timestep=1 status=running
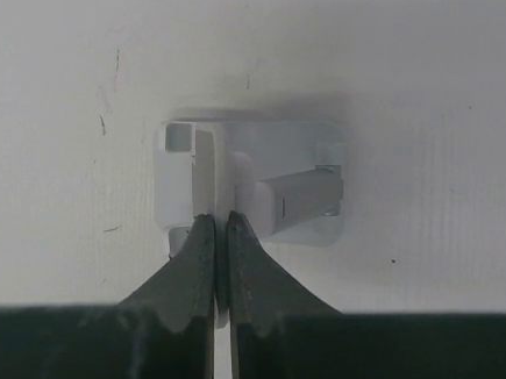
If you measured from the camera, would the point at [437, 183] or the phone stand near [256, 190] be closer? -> The phone stand near [256, 190]
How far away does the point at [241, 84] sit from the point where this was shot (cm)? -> Approx. 26 centimetres
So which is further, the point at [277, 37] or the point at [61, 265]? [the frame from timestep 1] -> The point at [61, 265]
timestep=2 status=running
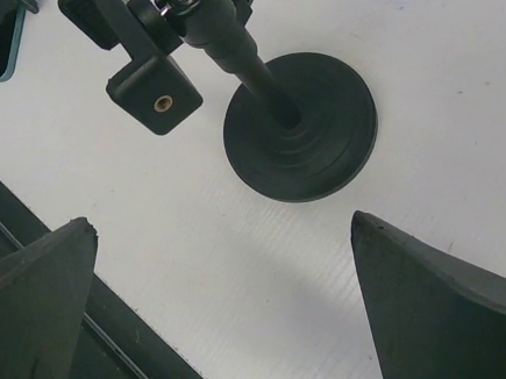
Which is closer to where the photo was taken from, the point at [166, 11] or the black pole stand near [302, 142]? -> The point at [166, 11]
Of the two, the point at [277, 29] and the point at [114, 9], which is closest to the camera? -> The point at [114, 9]
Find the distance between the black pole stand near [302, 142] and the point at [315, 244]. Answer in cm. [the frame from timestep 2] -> Approx. 7 centimetres
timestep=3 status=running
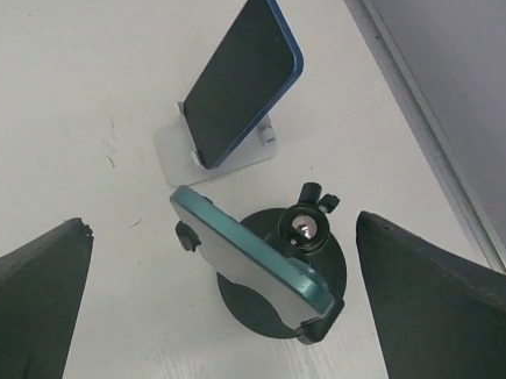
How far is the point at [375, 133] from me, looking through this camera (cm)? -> Approx. 45 centimetres
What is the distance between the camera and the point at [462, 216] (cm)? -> Approx. 44 centimetres
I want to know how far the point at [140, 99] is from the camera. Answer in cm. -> Approx. 46 centimetres
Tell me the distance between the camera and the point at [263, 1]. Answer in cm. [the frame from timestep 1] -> Approx. 25 centimetres
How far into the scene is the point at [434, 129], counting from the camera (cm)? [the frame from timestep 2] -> Approx. 30 centimetres
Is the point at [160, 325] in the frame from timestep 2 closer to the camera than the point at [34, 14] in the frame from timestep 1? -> No
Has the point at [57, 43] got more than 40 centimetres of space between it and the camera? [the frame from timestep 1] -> No
